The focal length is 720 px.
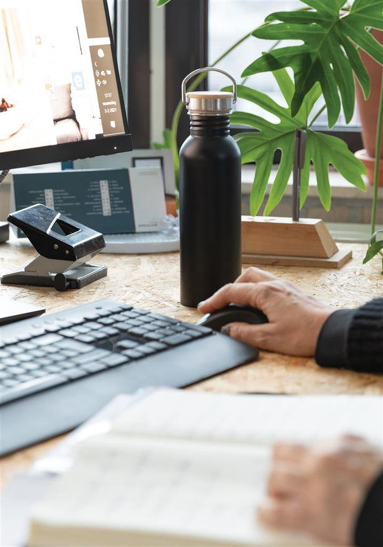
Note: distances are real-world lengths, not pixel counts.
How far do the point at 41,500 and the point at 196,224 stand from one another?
1.85 ft

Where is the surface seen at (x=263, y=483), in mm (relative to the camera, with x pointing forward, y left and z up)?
(453, -45, -132)

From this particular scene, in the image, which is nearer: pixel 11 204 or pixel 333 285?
pixel 333 285

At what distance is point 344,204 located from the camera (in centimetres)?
209

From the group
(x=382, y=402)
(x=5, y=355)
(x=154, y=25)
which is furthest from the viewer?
(x=154, y=25)

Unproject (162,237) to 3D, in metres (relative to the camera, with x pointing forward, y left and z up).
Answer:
(1.41, 0.06, 0.07)

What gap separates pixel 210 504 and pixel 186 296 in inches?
22.9

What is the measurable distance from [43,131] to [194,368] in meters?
0.59

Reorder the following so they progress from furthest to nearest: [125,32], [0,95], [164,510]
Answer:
[125,32]
[0,95]
[164,510]

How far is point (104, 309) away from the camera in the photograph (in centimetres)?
88

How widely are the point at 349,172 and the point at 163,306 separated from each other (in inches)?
21.7

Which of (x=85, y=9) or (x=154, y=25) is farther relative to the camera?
(x=154, y=25)

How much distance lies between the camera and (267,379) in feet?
2.44

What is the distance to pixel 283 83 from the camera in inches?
53.9

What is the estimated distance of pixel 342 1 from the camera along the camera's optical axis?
1209mm

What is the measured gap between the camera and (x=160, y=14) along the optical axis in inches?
90.8

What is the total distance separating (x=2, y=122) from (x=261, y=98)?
0.52 meters

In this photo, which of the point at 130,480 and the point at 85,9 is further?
the point at 85,9

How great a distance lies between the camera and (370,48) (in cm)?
127

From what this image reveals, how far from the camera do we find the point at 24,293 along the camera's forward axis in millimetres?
1073

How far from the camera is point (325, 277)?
1.20 m

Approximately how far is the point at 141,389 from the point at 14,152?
0.62m

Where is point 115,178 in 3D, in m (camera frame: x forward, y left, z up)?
(1.41, 0.15, 0.19)
